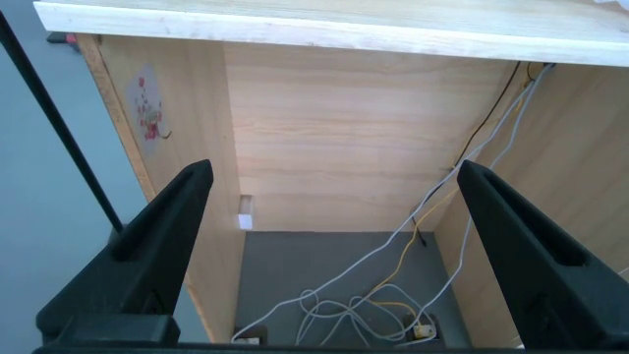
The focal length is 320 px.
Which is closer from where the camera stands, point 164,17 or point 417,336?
point 164,17

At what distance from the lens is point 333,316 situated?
1.016 m

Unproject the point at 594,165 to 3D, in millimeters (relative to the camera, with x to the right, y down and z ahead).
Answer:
(546, -37, 623)

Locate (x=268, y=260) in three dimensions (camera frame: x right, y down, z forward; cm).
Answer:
(-15.0, 25.8, 110.3)

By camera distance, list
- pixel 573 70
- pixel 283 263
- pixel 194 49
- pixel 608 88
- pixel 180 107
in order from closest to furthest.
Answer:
pixel 180 107, pixel 194 49, pixel 608 88, pixel 573 70, pixel 283 263

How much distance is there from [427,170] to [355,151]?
250mm

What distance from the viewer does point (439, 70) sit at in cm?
76.8

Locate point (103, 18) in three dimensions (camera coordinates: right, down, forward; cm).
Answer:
(-13.6, -10.9, 21.0)

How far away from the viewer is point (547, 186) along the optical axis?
72.5 cm

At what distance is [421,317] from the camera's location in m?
1.043

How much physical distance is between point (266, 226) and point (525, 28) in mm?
1013

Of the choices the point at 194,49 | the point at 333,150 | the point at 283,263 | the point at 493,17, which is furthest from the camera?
the point at 283,263

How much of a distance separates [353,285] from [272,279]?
0.879 feet

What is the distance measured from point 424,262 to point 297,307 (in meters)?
0.480

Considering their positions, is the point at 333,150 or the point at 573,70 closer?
the point at 573,70

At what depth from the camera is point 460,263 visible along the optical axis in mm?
1050

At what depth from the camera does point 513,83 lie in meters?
0.780

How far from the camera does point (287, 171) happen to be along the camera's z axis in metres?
0.974

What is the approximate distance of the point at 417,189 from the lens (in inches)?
42.23

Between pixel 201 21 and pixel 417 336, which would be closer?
pixel 201 21

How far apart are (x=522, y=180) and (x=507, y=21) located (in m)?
0.663

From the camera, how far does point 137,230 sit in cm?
9.2

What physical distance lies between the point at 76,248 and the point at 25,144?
0.568m
